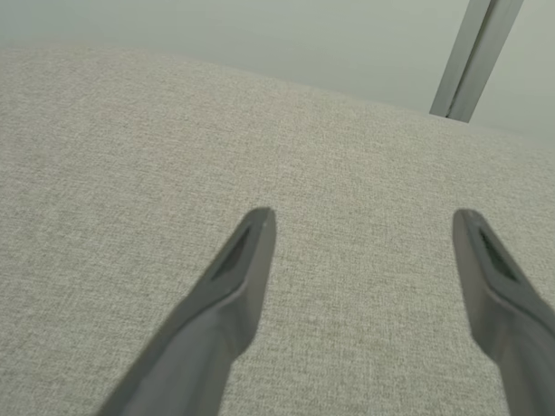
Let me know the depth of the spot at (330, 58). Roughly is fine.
about 71 cm
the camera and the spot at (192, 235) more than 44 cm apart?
no
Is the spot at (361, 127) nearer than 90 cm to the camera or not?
yes
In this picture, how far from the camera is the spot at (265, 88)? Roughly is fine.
about 42 cm
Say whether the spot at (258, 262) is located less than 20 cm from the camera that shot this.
yes
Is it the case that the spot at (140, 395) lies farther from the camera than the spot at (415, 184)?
no
